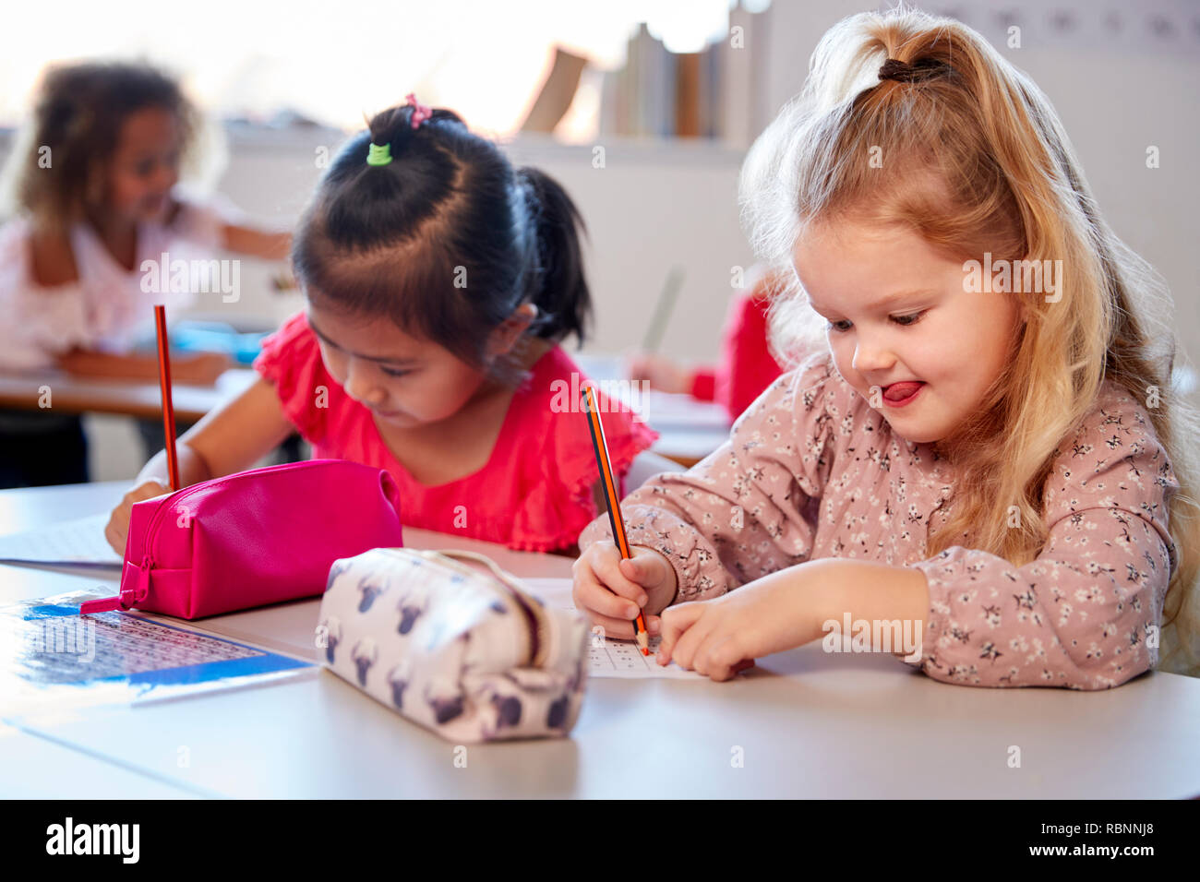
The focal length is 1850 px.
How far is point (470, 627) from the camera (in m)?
0.89
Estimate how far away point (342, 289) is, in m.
1.36
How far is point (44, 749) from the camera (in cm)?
89.7
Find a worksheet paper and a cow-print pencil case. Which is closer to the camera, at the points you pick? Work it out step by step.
Worksheet paper: at (607, 646), depth ≈ 108.3 cm
Cow-print pencil case: at (454, 645), depth ≈ 89.2 cm
Depths: 89.2 < 108.3
Closer: cow-print pencil case
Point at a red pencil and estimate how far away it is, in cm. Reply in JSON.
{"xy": [612, 498], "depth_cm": 109.2}
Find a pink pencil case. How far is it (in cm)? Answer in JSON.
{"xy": [252, 537], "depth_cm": 112.8}
